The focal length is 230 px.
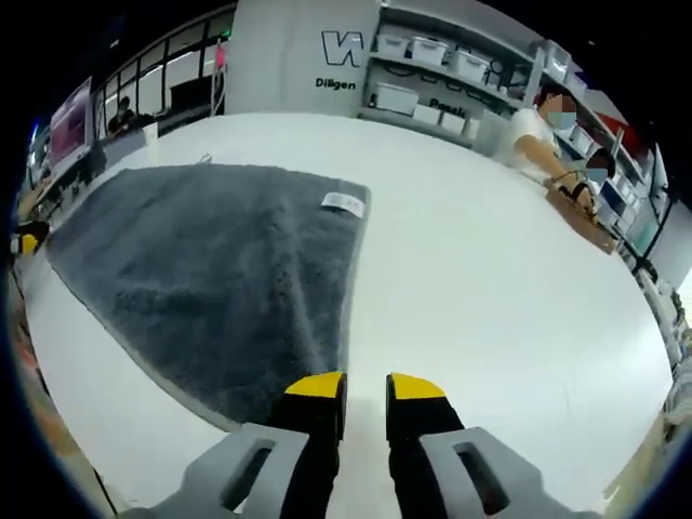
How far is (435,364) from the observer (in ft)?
0.516

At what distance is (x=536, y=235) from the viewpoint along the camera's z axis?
371mm

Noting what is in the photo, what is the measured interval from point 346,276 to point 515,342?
18.1 cm

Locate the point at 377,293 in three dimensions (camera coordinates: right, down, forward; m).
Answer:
(0.018, 0.022, 0.199)

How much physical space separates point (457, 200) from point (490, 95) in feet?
8.637

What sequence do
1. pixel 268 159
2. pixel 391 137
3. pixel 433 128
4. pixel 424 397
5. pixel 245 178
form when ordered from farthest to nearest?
pixel 433 128 > pixel 391 137 > pixel 268 159 > pixel 245 178 > pixel 424 397

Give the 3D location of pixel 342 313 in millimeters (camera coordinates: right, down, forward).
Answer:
(-11, 34, 172)

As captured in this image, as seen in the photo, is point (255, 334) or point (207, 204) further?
point (207, 204)

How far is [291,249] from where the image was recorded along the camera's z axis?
21.2 centimetres

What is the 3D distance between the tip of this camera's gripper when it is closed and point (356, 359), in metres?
0.030

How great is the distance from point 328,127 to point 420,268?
0.660 m

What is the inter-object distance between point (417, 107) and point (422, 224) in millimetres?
2092

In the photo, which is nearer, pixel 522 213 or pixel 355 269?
pixel 355 269

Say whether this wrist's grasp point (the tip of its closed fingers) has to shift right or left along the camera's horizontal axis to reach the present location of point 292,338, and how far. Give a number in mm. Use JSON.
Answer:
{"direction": "left", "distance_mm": 56}

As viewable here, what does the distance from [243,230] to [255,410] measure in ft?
0.594

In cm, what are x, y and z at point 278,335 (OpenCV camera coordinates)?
(-5.5, 4.6, 14.7)

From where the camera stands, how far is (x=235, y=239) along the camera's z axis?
212 mm

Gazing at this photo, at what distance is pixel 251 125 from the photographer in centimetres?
61.8

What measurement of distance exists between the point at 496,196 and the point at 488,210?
0.440ft

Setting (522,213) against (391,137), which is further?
(391,137)

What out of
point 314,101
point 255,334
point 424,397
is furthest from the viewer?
point 314,101

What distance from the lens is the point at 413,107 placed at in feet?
5.757

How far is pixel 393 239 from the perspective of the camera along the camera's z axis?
258mm

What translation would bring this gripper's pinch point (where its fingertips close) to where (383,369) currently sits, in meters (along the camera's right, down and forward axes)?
(0.007, 0.016, 0.023)

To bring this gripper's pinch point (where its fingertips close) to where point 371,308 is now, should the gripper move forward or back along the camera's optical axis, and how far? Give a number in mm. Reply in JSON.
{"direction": "forward", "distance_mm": 59}

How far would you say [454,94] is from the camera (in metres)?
1.827

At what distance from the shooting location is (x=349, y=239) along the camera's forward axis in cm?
23.7
